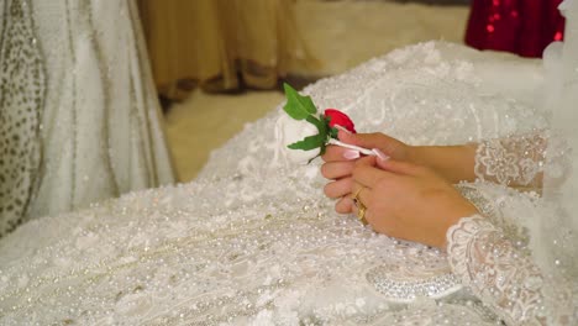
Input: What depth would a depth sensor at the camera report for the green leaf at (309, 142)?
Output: 4.4 feet
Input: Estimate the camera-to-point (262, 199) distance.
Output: 5.2 feet
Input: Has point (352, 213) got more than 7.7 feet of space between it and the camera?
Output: no
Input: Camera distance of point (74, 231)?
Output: 5.2 feet
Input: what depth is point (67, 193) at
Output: 6.0 feet
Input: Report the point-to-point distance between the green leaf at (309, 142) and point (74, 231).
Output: 1.4 feet
